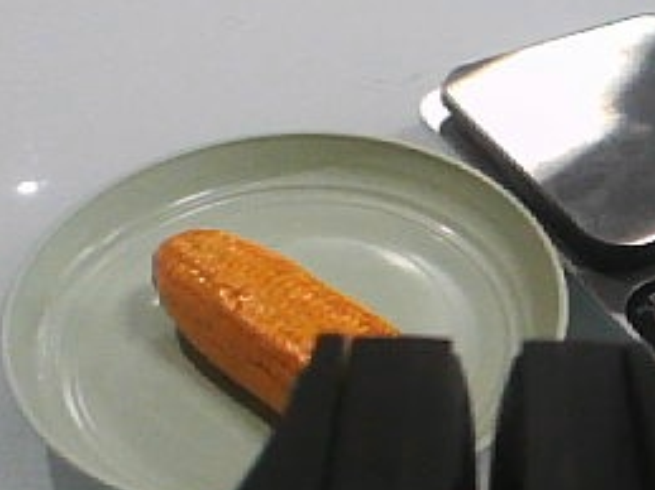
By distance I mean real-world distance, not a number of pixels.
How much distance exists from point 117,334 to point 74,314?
17mm

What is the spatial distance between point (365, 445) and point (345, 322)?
321mm

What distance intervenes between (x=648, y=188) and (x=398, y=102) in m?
0.158

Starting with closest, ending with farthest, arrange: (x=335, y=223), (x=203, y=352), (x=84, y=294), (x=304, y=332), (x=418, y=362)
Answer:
(x=418, y=362), (x=304, y=332), (x=203, y=352), (x=84, y=294), (x=335, y=223)

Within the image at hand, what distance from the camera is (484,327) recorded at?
46.2 centimetres

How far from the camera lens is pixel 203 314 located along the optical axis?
43.5cm

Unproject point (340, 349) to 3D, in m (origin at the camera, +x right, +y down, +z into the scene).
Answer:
(0.001, 0.009, 0.111)

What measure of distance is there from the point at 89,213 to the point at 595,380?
40.6 cm

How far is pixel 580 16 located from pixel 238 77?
188 millimetres

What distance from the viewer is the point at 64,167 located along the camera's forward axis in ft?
1.856

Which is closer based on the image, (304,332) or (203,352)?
(304,332)

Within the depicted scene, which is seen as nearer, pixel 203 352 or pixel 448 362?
pixel 448 362

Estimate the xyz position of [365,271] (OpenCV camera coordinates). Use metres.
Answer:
(0.015, 0.010, 0.492)

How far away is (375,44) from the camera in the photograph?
2.094 ft

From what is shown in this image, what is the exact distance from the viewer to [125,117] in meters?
0.596

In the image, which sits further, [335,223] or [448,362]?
[335,223]

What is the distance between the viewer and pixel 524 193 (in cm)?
48.8

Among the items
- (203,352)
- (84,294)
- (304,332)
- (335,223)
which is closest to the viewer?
(304,332)

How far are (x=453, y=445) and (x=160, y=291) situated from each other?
36.2 centimetres

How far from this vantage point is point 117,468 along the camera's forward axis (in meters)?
0.418

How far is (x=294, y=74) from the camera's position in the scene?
620 mm

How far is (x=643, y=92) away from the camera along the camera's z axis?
529 millimetres

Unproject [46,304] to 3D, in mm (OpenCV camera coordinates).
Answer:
(-99, 20, 466)
